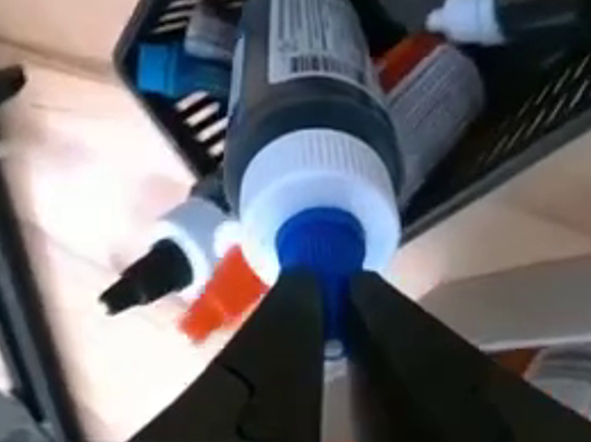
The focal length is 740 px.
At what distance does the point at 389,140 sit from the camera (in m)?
0.134

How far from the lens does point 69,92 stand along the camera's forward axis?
0.405m

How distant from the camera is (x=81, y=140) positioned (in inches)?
16.52

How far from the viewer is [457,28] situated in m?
0.205

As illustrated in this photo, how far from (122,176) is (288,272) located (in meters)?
0.319

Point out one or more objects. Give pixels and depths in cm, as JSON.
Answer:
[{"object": "dark bottle", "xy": [311, 142], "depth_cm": 12.4}]

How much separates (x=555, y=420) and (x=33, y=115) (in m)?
0.429

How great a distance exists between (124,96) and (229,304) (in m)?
0.227

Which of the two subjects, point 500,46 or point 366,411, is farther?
point 500,46

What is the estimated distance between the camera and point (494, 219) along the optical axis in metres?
0.253

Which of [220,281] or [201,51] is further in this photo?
[201,51]

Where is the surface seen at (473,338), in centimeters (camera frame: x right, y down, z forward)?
(4.9, 3.2, 20.9)

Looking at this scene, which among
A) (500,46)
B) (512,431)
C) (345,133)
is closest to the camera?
(512,431)

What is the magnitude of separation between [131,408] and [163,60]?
1.236 feet

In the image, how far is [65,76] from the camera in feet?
1.309

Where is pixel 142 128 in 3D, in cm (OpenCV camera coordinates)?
(-7.8, -4.7, 37.1)

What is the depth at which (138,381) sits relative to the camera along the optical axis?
52.4cm

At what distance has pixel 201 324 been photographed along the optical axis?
16.9 centimetres
